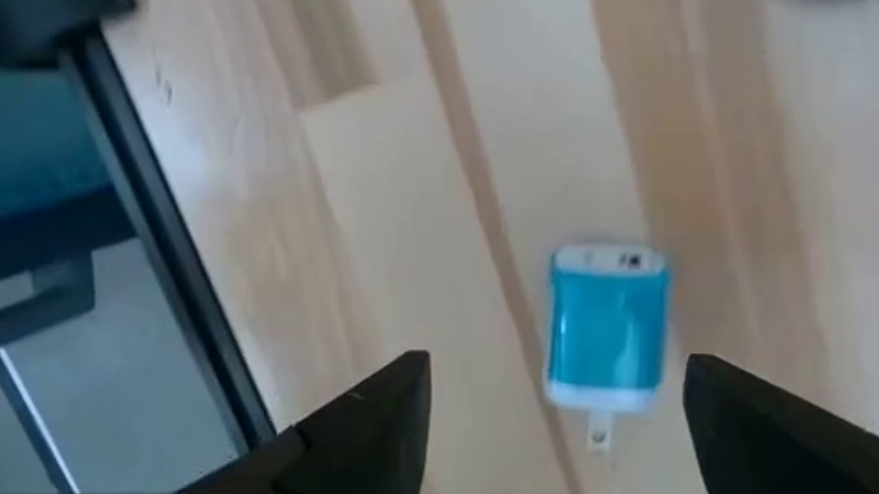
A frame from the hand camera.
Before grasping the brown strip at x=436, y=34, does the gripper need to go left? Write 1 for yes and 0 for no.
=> 1
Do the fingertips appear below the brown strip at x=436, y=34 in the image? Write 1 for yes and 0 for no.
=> 1
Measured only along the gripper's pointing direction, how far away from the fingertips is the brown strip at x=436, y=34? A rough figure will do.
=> 3 inches
